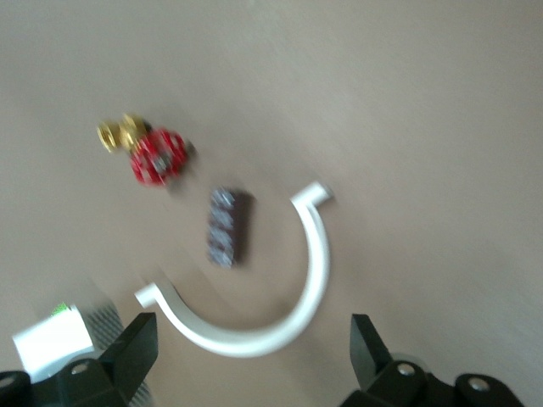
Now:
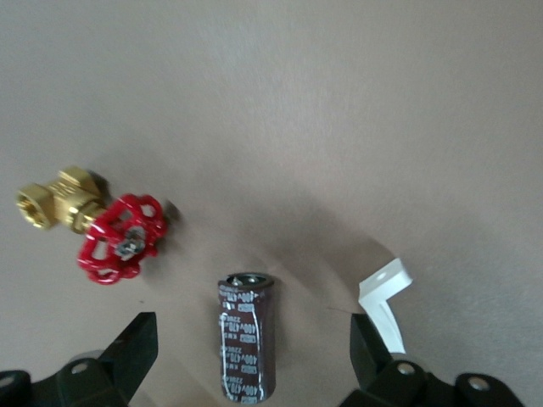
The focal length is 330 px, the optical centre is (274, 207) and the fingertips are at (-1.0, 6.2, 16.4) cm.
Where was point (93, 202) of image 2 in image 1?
[142, 135]
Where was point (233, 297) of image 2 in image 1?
[221, 198]
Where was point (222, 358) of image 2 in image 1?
[210, 237]
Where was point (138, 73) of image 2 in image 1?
[178, 56]
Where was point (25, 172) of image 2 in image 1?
[102, 115]
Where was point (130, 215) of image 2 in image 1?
[163, 142]
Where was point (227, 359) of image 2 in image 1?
[212, 235]
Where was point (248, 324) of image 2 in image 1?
[228, 217]
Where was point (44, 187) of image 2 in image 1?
[115, 122]
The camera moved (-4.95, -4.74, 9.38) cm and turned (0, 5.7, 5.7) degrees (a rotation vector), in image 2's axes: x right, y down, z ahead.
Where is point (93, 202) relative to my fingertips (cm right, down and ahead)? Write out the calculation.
Same point in image 1: (142, 135)
Lens distortion: small
Without the rotation = (142, 135) rotated by (0, -5.7, -5.7) degrees = (95, 147)
Parallax in y = 147 − 202 = -55 px
Pixels from centre = 147 − 207 = -60 px
Depth = (focal length × move down − pixels from centre × move ahead) / parallax = (330 × (-4.74) − (-60) × 9.38) / (-55) = (-1564.2 − (-562.8)) / (-55) = -1001.4 / (-55) = 18.2 cm
Right of the camera = (x − centre x) × depth / focal length = (93 − 274) × 18.2 / 330 = -10.0 cm
Down from the camera = (y − centre y) × depth / focal length = (202 − 207) × 18.2 / 330 = -0.3 cm
From the fingertips = (right, down, depth) − fingertips = (-10.0, -0.3, 18.2) − (-1.0, 6.2, 16.4) = (-9.0, -6.5, 1.8) cm
Would closing now pinch that exact spot? no
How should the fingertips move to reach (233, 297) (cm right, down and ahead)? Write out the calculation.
Same point in image 1: (221, 198)
Lens distortion: small
Without the rotation = (221, 198) rotated by (0, -5.7, -5.7) degrees = (186, 205)
Parallax in y = 205 − 297 = -92 px
Pixels from centre = 205 − 207 = -2 px
Depth = (focal length × move down − pixels from centre × move ahead) / parallax = (330 × (-4.74) − (-2) × 9.38) / (-92) = (-1564.2 − (-18.76)) / (-92) = -1545.44 / (-92) = 16.8 cm
Right of the camera = (x − centre x) × depth / focal length = (233 − 274) × 16.8 / 330 = -2.1 cm
Down from the camera = (y − centre y) × depth / focal length = (297 − 207) × 16.8 / 330 = 4.6 cm
From the fingertips = (right, down, depth) − fingertips = (-2.1, 4.6, 16.8) − (-1.0, 6.2, 16.4) = (-1.1, -1.6, 0.4) cm
Would closing now pinch that exact spot? maybe
